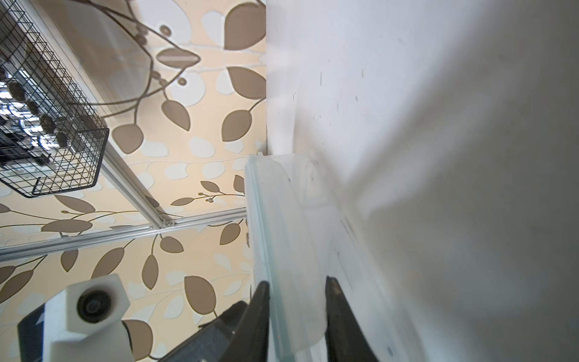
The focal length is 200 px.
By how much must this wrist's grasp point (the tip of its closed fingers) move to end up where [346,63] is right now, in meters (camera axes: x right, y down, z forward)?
(0.031, -0.114, 0.025)

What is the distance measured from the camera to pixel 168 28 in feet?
1.18

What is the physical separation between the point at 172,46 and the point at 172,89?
87mm

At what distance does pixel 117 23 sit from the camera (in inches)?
13.38

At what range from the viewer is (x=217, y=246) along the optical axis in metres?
0.82

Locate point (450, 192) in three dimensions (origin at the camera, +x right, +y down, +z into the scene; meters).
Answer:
(0.055, 0.005, 0.071)

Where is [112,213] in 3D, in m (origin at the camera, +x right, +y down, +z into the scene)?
(-0.641, 0.117, 0.714)

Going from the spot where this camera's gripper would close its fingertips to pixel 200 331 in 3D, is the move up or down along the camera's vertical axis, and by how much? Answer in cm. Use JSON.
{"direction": "down", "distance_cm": 4.6}

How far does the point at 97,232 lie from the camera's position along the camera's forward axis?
0.78 metres

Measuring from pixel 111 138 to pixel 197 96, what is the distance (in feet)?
0.80

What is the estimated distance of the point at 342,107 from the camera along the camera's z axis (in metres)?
0.13

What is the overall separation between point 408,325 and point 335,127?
0.11m

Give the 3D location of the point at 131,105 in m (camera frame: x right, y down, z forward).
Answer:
(-0.359, -0.149, 0.446)

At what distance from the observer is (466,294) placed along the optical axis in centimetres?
7.1

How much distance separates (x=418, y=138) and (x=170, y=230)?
0.96m

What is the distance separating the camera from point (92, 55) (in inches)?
14.37

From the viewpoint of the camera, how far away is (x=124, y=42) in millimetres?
361

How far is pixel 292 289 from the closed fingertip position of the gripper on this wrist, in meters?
0.002

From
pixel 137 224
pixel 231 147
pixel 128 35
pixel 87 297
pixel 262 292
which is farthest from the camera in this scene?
pixel 137 224

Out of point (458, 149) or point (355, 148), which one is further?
point (355, 148)

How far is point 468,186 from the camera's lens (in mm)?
65

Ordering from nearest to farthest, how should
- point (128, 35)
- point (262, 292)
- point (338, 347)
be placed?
1. point (338, 347)
2. point (262, 292)
3. point (128, 35)

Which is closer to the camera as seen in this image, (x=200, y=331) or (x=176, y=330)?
(x=200, y=331)

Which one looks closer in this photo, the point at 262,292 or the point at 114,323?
the point at 262,292

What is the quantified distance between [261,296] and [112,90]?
0.54 metres

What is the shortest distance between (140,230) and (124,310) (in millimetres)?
796

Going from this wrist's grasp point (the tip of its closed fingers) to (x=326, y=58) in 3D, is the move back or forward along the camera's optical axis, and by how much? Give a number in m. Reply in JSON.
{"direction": "forward", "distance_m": 0.051}
